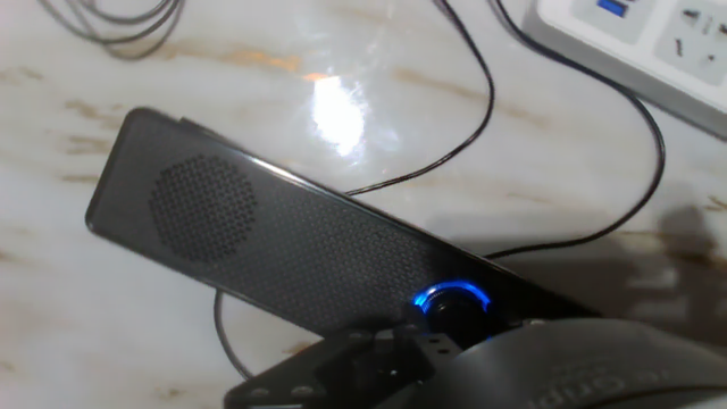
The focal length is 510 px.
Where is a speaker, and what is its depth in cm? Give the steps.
Pixel: (225, 217)
Edge pixels: (310, 329), (366, 206)
Span in pixels = √((366 - 310)² + (329 - 206)²) = 135 px
Physical span ≈ 6.7 cm
Distance from the camera = focal length · physical span / span in pixels = 510 · 6.7 / 135 = 25.3 cm
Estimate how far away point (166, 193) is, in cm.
25.6
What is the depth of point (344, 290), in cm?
25.2
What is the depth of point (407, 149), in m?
0.268
